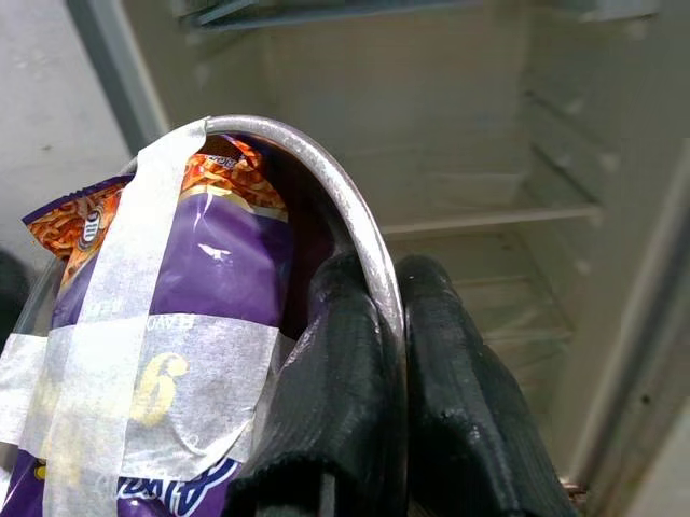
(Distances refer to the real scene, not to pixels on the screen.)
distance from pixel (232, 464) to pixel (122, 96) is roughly 28.6 cm
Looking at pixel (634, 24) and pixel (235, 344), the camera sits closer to pixel (235, 344).
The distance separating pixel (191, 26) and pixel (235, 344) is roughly 35.8 cm.
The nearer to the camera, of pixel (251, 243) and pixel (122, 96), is pixel (251, 243).
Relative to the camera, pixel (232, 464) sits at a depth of 9.1 cm.
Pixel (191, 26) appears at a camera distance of 36.8 cm.
